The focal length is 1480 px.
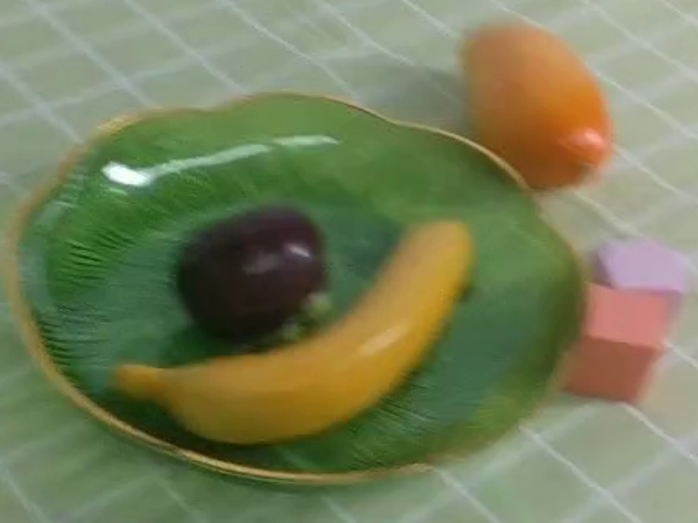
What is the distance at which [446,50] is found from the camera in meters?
0.877

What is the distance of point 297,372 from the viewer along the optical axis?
574 mm

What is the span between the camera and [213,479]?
23.32 inches

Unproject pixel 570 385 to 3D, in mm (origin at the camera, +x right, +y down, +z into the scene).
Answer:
(96, 54, 647)

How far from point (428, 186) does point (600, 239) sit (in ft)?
0.343

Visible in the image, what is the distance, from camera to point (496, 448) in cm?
63.2

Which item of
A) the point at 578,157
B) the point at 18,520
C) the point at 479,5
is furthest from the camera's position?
the point at 479,5

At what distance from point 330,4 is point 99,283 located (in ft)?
1.012

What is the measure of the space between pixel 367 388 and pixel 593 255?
0.473ft

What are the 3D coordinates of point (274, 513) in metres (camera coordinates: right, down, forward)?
(-0.030, 0.100, 0.584)

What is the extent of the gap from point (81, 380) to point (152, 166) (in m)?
0.132

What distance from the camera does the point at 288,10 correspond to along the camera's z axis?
34.91 inches

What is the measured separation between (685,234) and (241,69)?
0.256 meters

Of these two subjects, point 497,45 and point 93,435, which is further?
point 497,45

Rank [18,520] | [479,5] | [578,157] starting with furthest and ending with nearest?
[479,5]
[578,157]
[18,520]

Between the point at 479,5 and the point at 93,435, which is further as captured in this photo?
the point at 479,5

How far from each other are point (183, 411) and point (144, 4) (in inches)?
14.59

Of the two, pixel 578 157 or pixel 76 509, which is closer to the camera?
pixel 76 509

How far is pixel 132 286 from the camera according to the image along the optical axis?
0.661 metres

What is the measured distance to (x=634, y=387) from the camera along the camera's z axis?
64.3 centimetres

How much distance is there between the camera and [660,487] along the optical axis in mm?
631

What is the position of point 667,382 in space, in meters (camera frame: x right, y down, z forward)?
(0.145, 0.055, 0.681)

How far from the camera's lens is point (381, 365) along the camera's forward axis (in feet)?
1.950
